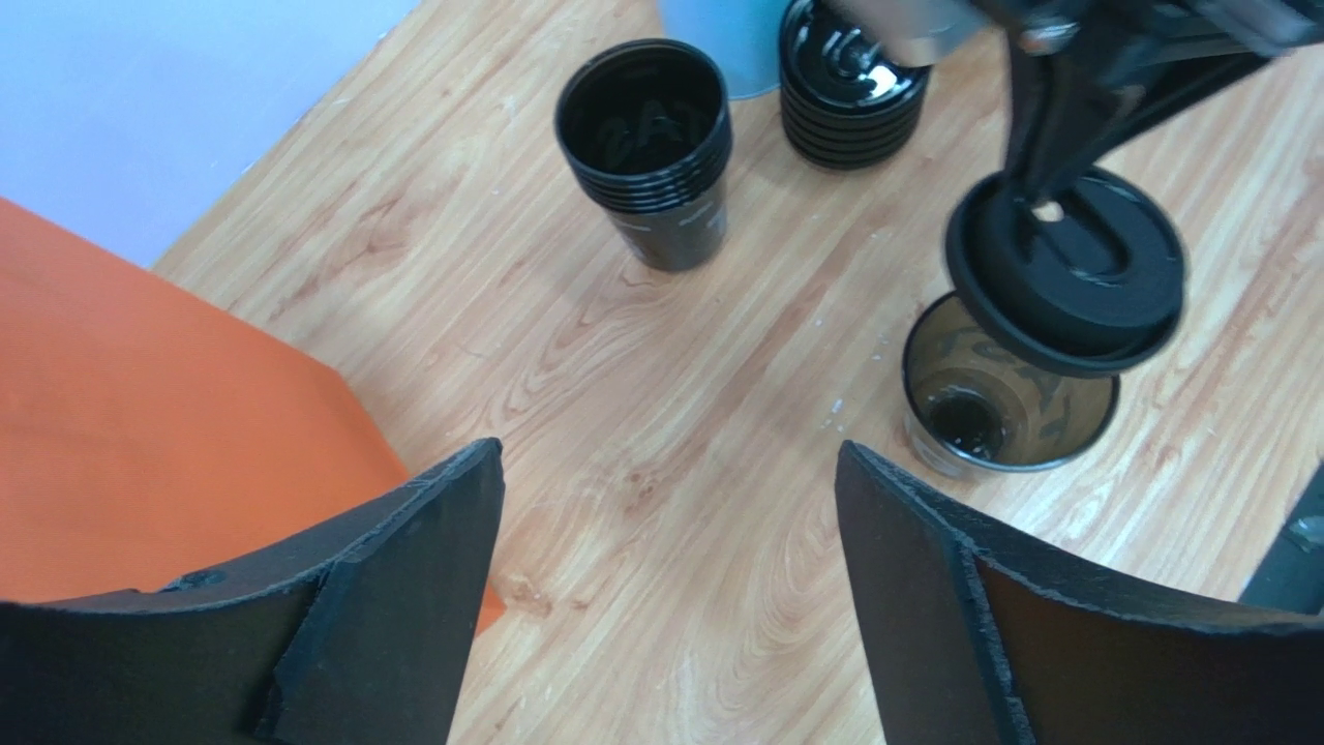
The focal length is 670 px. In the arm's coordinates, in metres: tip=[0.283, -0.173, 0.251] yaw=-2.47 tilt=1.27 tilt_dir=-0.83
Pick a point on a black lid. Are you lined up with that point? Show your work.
Black lid: pixel (1069, 280)
Spot straight below the gripper: (760, 577)
Offset right in the image ≈ 0.121 m
Offset up in the image ≈ 0.080 m
Image right, in the arm's axes = (cos(yaw), sin(yaw)) = (cos(-2.47), sin(-2.47)) = (-0.783, -0.622)
Image up, in the arm's axes = (-sin(yaw), cos(yaw)) = (0.622, -0.783)
Move = offset right × image right + offset up × image up = 0.121 × (-0.783, -0.622) + 0.080 × (0.622, -0.783) = (-0.045, -0.138) m
Target = tip + move = (0.283, -0.173) + (-0.045, -0.138) = (0.238, -0.311) m
Length of the move = √((-0.045)² + (-0.138)²) = 0.145 m
Lined up (within 0.02 m)? 0.145 ≥ 0.02, so no
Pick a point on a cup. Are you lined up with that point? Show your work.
Cup: pixel (645, 138)
Spot straight below the gripper: (760, 577)
Offset right in the image ≈ -0.054 m
Offset up in the image ≈ 0.249 m
Image right, in the arm's axes = (cos(yaw), sin(yaw)) = (cos(-2.47), sin(-2.47)) = (-0.783, -0.622)
Image up, in the arm's axes = (-sin(yaw), cos(yaw)) = (0.622, -0.783)
Move = offset right × image right + offset up × image up = -0.054 × (-0.783, -0.622) + 0.249 × (0.622, -0.783) = (0.197, -0.161) m
Target = tip + move = (0.283, -0.173) + (0.197, -0.161) = (0.480, -0.334) m
Length of the move = √(0.197² + (-0.161)²) = 0.254 m
Lined up (within 0.02 m)? 0.254 ≥ 0.02, so no
